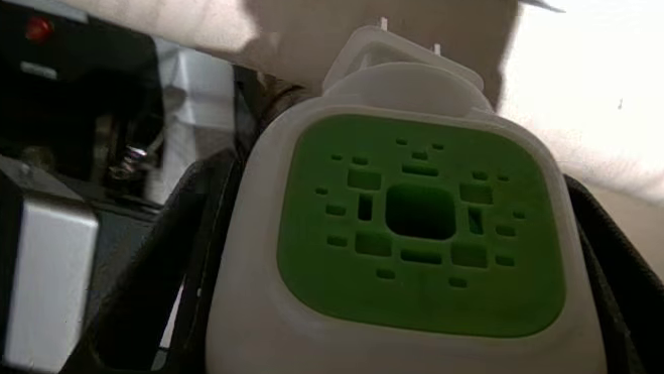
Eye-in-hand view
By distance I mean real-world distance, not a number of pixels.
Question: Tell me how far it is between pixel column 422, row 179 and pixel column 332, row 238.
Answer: The estimated distance from pixel column 332, row 238 to pixel column 422, row 179 is 1.6 cm.

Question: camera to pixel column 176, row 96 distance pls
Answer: From where the picture was taken, pixel column 176, row 96 is about 91.5 cm away.

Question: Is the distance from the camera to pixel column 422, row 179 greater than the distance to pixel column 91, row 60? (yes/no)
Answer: no

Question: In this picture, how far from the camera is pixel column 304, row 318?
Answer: The camera depth at pixel column 304, row 318 is 7.5 cm.

